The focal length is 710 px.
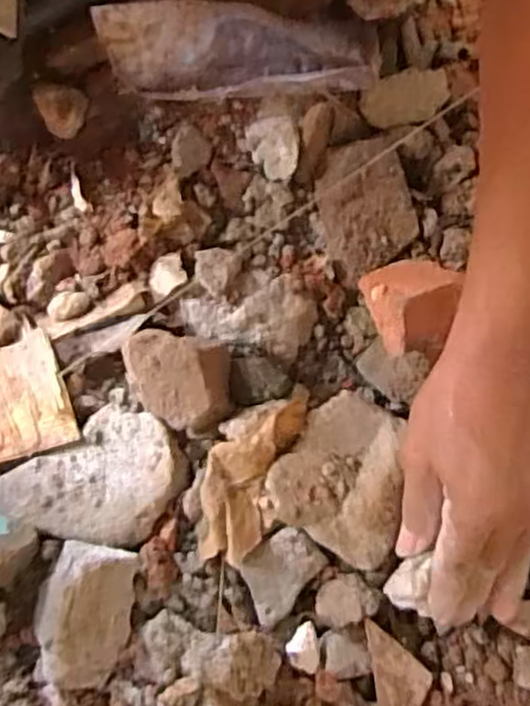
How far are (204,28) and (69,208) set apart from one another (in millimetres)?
139

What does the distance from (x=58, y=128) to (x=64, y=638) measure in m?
0.306

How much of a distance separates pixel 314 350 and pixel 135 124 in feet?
0.633

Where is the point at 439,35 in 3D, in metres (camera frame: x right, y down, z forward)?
(0.120, -0.219, 0.484)

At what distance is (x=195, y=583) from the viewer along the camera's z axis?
411mm

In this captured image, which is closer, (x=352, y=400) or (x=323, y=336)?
(x=352, y=400)

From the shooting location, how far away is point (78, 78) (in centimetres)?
46.2

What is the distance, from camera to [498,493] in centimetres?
32.6

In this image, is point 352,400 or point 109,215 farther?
point 109,215

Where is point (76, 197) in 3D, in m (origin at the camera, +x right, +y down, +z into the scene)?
(-0.118, -0.097, 0.441)

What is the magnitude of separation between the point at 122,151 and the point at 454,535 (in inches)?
12.23

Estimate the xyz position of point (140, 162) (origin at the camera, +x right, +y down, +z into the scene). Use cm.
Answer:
(-8.0, -12.4, 45.8)

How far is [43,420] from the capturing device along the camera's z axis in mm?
419

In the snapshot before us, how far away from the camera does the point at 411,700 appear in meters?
0.382

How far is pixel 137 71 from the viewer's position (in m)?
0.446

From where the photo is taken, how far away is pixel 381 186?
1.450ft

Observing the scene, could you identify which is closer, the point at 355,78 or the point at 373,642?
the point at 373,642

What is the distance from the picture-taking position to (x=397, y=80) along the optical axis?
453mm

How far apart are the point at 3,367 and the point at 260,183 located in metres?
0.198

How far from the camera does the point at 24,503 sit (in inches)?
16.23

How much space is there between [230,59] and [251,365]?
0.636 feet
